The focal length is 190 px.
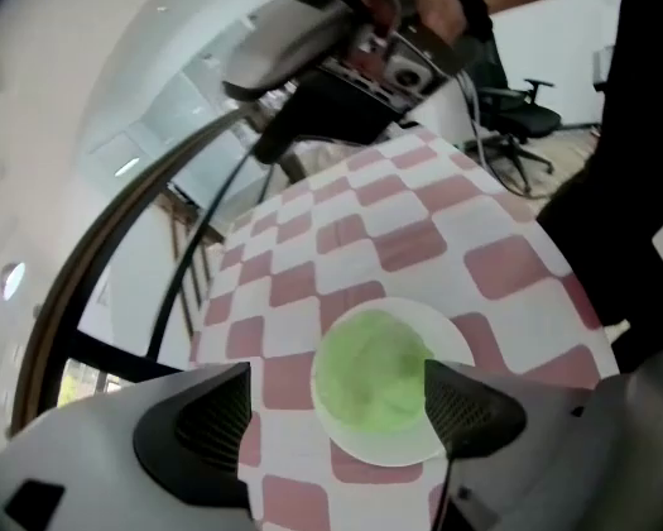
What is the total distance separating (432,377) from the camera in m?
0.072

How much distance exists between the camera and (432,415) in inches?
2.67

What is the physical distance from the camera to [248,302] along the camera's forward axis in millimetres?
301

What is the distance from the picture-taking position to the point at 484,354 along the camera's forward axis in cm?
12.9

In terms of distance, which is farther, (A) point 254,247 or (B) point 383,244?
(A) point 254,247

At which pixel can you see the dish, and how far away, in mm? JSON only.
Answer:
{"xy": [390, 446], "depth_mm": 115}

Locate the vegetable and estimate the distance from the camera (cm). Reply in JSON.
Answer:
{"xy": [371, 377], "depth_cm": 15.0}

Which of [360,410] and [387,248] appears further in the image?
[387,248]

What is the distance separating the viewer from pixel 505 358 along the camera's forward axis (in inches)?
4.64

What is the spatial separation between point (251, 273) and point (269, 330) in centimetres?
13.5

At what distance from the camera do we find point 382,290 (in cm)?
21.2

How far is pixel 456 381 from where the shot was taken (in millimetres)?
55

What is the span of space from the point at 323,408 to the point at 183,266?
509 millimetres

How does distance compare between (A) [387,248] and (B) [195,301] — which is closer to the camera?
(A) [387,248]

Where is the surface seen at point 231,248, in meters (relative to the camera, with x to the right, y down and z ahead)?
(-0.246, -0.043, 0.444)

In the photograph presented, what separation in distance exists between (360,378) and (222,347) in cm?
23.5

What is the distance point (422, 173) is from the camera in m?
0.298

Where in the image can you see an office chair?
(519, 109)

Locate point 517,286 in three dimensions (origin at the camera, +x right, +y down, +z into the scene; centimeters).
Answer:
(18.6, 1.9, 14.3)

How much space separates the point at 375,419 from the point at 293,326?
14.5 centimetres
